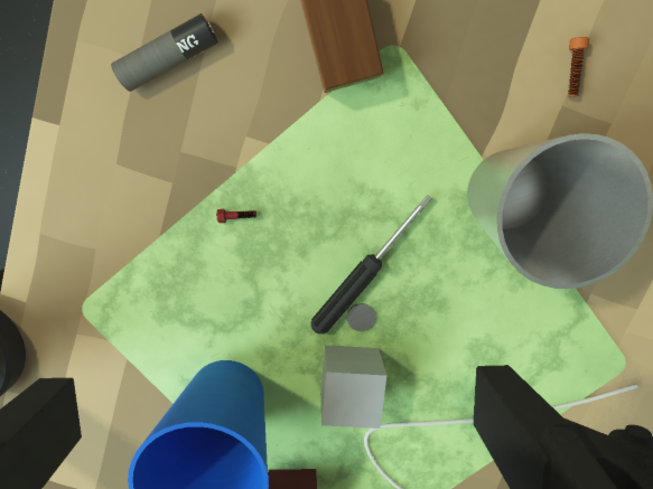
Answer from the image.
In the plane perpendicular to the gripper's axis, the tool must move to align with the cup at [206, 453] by 7 centimeters left and 17 centimeters down.
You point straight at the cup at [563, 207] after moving 19 centimeters right and 2 centimeters up.
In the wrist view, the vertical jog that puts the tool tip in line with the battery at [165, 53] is 13 centimeters up.
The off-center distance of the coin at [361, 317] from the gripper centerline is 5 centimeters right.
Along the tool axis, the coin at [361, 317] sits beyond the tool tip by 24 centimeters.
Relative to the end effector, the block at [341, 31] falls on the right.
